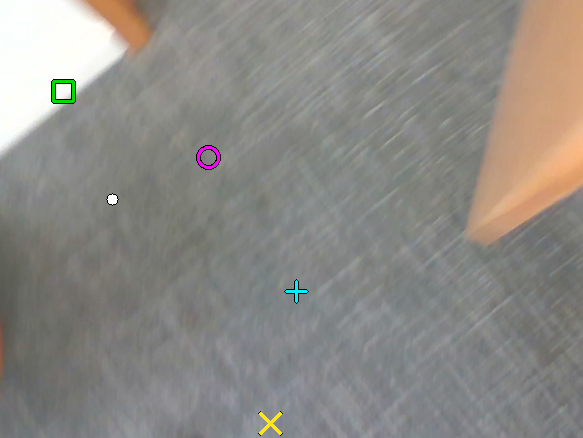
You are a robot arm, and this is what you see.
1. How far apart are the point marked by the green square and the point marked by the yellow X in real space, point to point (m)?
0.52 m
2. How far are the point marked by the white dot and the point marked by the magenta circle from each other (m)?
0.14 m
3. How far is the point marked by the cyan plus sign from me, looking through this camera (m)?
1.11 m
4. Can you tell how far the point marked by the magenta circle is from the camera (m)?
1.13 m
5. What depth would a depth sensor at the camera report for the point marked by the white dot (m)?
1.15 m
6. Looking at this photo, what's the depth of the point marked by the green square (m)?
1.15 m
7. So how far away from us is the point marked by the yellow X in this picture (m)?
1.11 m
